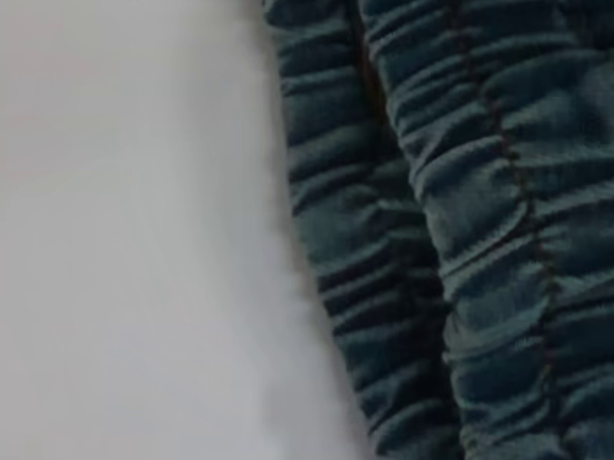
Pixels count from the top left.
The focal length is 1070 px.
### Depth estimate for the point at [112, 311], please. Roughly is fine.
Approximately 9 in.

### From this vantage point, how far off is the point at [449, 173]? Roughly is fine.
The camera is 8 in from the point at [449, 173].

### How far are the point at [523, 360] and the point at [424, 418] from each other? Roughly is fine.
Best guess: 1 in.

